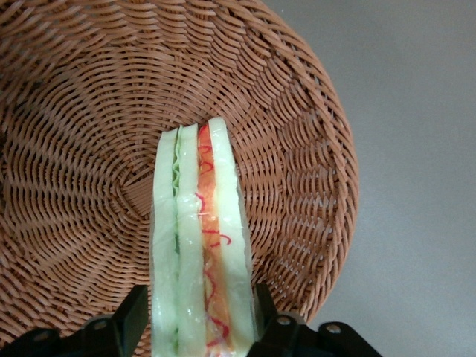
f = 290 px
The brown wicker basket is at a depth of 20.2 cm.
